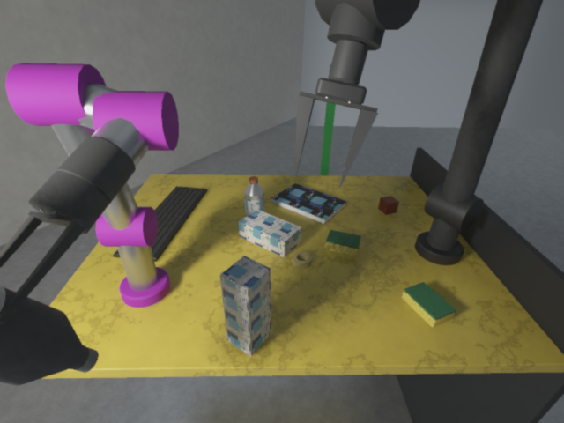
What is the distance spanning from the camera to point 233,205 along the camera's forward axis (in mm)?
1169

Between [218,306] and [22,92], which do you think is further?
[218,306]

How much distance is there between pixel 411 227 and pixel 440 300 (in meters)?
0.360

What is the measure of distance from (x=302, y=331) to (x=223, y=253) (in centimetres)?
34.9

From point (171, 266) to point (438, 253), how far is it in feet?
2.483

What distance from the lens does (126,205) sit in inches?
24.53

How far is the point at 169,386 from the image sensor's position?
150.8 cm

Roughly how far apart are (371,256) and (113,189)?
2.398 feet

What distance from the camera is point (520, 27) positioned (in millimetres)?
603

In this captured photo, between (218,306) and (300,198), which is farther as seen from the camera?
(300,198)

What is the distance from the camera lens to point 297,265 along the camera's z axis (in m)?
0.881

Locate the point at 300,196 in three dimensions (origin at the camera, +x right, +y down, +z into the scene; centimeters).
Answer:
(7.2, -5.5, 119.7)

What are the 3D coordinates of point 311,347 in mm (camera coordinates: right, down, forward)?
(63, 291, 672)

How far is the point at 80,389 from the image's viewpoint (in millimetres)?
1485

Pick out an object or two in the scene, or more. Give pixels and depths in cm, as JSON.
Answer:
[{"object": "bottle", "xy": [254, 196], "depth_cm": 101.4}, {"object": "box", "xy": [247, 303], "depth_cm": 57.0}, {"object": "sponge", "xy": [428, 304], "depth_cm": 74.1}]

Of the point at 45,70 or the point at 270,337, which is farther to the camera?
the point at 270,337

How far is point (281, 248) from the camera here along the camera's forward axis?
912 mm

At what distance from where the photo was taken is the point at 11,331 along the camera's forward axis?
32.9 cm
